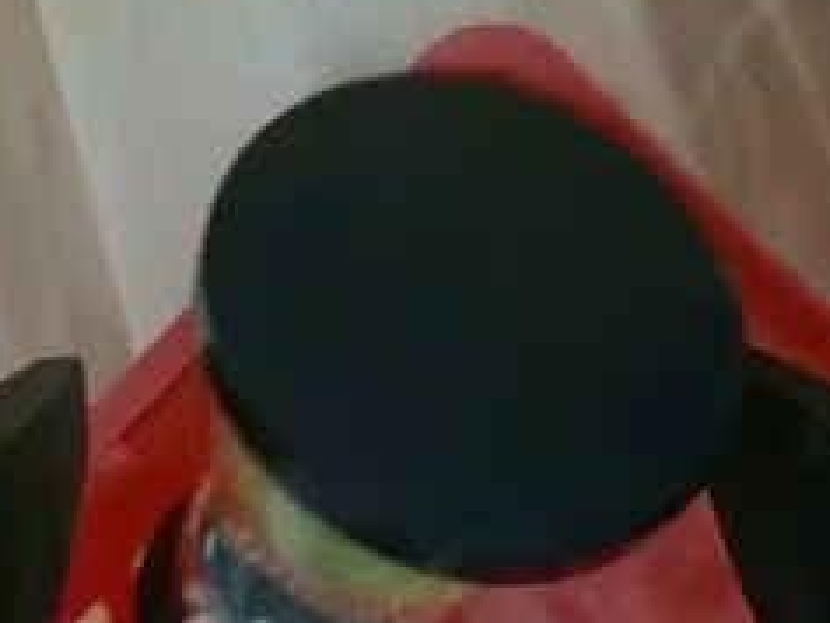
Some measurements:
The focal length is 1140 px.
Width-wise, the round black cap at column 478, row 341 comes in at 0.040m.
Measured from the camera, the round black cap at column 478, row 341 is 0.082m away.
